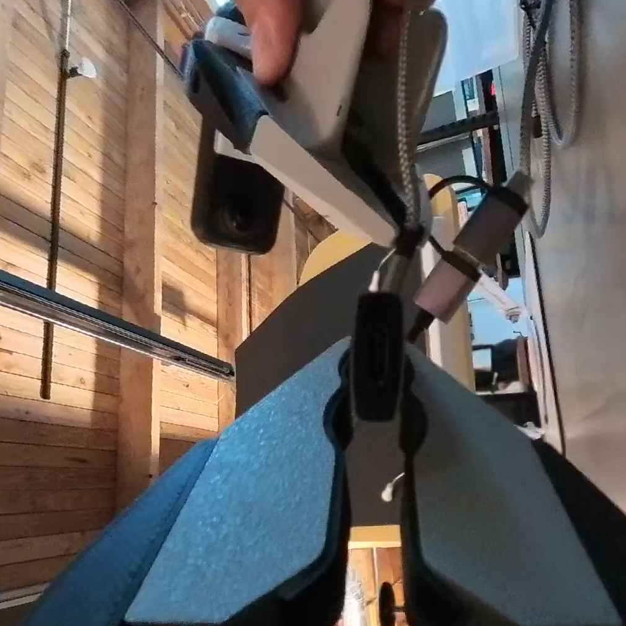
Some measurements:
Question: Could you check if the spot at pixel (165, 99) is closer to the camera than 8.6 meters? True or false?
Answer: true

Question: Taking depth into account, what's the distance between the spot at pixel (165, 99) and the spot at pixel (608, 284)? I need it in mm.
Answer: About 5354 millimeters apart.

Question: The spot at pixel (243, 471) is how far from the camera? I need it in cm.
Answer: 8.7 centimeters or so.

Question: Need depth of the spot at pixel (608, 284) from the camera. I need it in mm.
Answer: It's roughly 174 millimeters from the lens.

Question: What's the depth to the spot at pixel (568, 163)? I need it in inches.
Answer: Roughly 9.3 inches from the viewpoint.

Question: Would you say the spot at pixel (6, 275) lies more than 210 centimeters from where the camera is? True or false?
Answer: true

